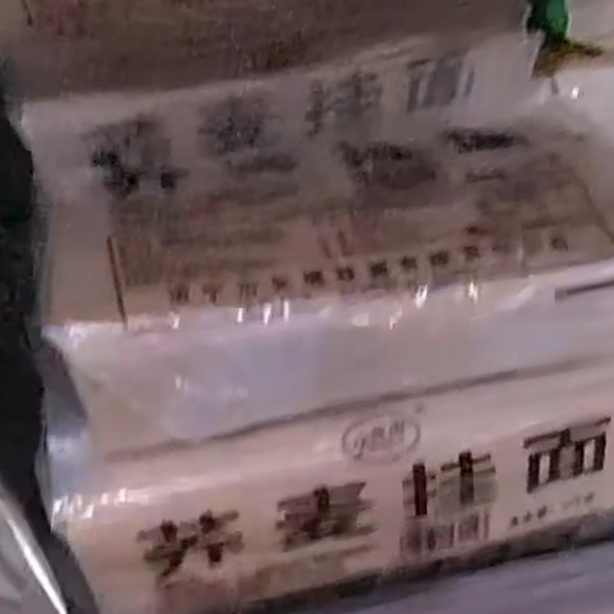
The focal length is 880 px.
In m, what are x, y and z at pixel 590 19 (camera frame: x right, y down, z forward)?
(0.146, -0.148, 0.469)

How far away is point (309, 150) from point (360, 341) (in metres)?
0.11

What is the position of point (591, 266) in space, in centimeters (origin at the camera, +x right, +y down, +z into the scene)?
(10.8, -1.5, 33.8)

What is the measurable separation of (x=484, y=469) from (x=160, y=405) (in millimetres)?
128

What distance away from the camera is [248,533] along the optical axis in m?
0.33

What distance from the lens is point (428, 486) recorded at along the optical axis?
0.34 metres

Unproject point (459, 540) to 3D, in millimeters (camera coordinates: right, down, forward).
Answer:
(63, 97, 362)

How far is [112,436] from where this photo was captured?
0.31 m

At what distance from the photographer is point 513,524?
365 mm

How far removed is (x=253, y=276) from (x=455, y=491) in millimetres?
116

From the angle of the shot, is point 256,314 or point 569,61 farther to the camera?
point 569,61

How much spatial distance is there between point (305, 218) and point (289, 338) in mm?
56

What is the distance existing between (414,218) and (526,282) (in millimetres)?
50

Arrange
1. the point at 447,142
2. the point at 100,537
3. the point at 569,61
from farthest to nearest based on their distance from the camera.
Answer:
the point at 569,61 > the point at 447,142 > the point at 100,537

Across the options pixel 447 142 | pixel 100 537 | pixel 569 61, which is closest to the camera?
pixel 100 537

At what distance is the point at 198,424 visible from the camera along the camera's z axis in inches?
12.31

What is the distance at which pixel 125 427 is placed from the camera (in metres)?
0.31

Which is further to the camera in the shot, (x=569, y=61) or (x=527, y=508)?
(x=569, y=61)

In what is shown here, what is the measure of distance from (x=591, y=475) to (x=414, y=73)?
0.20 metres

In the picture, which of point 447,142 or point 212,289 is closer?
point 212,289

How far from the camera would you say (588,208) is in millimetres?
353

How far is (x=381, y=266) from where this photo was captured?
32.9cm

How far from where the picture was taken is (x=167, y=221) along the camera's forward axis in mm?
339
